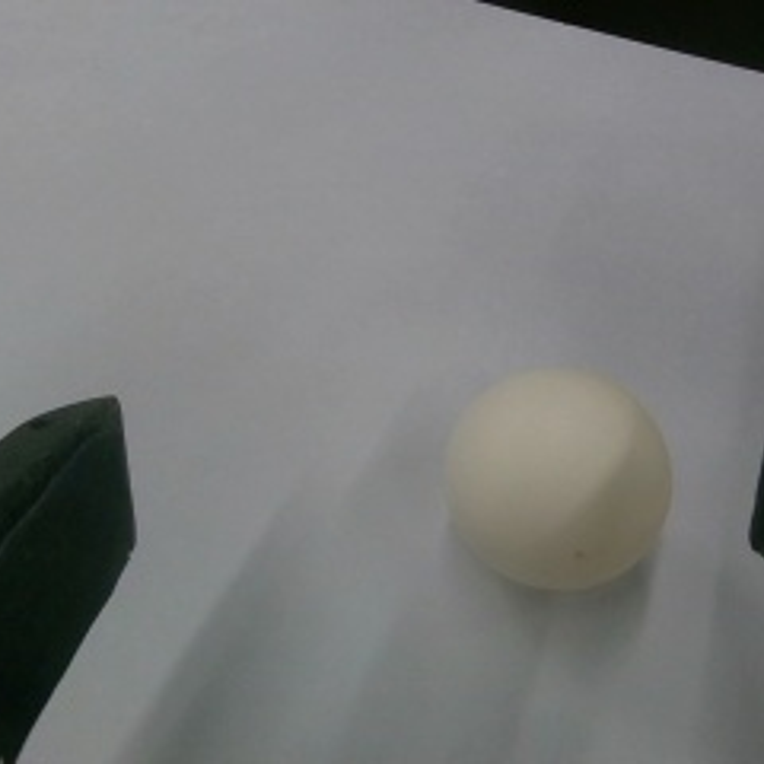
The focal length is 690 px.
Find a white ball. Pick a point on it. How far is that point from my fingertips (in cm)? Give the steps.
Where the fingertips would meet: at (428, 428), depth ~ 11.4 cm
White ball: at (558, 456), depth ~ 11.2 cm
Forward = object depth - fingertip depth = 11.2 - 11.4 = -0.2 cm
Right of the fingertips ~ 2.1 cm
Down from the fingertips ~ 0.5 cm
Distance = sqrt(forward**2 + right**2 + down**2) = sqrt((-0.2)**2 + 2.1**2 + 0.5**2) = 2.2 cm
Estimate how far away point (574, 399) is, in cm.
11.7
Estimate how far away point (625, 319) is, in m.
0.193
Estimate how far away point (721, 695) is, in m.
0.125
